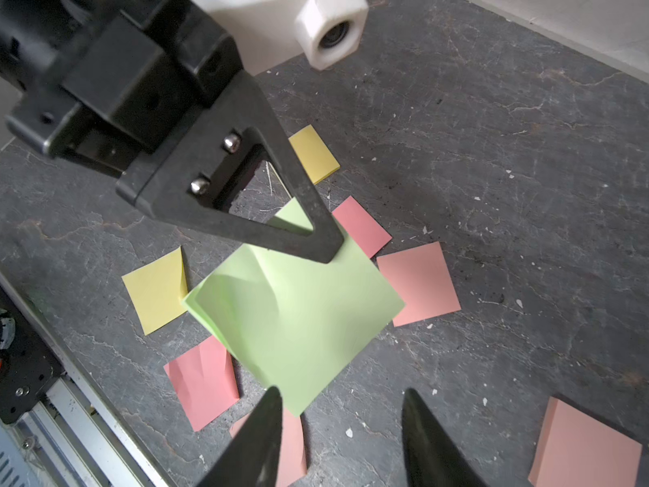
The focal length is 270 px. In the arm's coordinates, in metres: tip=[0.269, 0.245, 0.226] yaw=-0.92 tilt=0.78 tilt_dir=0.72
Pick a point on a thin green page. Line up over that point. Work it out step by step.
Thin green page: at (295, 313)
Going straight down, the gripper lands at: (358, 358)
Offset right in the picture ≈ -0.027 m
Offset up in the picture ≈ 0.029 m
Picture right, in the arm's axes = (cos(yaw), sin(yaw)) = (cos(-0.92), sin(-0.92)) = (0.606, -0.796)
Picture up, in the arm's axes = (-sin(yaw), cos(yaw)) = (0.796, 0.606)
Move = offset right × picture right + offset up × picture up = -0.027 × (0.606, -0.796) + 0.029 × (0.796, 0.606) = (0.007, 0.039) m
New position = tip + move = (0.269, 0.245) + (0.007, 0.039) = (0.276, 0.284) m
Length of the move = √(0.007² + 0.039²) = 0.040 m
Lined up to begin with (within 0.02 m)? 0.040 ≥ 0.02, so no
